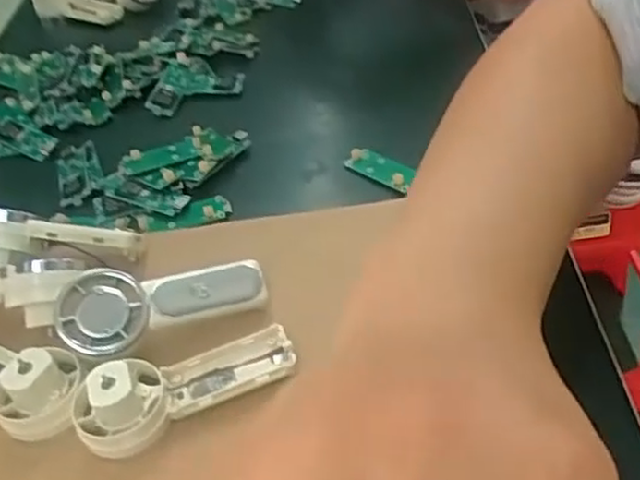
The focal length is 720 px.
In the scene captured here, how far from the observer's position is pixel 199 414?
30.6cm

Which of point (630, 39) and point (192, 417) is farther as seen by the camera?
point (192, 417)

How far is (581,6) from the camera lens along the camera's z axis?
290 millimetres

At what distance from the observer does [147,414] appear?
0.981 ft

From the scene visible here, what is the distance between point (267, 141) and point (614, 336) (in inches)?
34.86

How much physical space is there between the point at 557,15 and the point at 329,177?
0.542 feet

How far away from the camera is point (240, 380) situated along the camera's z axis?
0.31 m

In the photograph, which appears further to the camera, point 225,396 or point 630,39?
point 225,396

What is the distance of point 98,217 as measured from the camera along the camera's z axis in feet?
1.37

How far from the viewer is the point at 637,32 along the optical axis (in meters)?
0.27

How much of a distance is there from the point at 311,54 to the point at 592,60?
0.32 metres

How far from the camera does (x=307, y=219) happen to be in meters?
0.39

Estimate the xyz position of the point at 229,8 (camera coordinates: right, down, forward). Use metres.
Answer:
(-0.075, -0.192, 0.597)

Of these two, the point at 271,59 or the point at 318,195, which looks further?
the point at 271,59

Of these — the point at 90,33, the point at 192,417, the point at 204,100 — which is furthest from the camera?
the point at 90,33

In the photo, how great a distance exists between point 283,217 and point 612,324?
93.1 centimetres

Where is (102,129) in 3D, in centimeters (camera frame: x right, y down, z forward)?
(-14.9, -7.6, 49.7)

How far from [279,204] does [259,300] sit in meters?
0.08

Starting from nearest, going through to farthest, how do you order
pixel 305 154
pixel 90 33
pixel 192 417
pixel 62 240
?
pixel 192 417 → pixel 62 240 → pixel 305 154 → pixel 90 33

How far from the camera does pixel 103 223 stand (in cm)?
41.3

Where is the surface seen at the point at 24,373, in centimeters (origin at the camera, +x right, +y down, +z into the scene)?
(-12.3, 5.6, 30.4)

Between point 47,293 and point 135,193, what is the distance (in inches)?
3.99

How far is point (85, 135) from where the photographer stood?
491 millimetres
